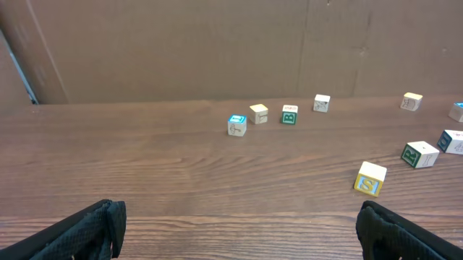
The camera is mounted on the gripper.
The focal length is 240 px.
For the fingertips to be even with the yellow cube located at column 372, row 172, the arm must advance 187mm.
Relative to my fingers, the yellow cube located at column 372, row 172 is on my right.
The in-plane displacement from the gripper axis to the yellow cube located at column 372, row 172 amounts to 188mm right and 117mm down.
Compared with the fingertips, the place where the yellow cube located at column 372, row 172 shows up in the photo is higher.
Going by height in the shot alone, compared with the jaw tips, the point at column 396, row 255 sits lower.
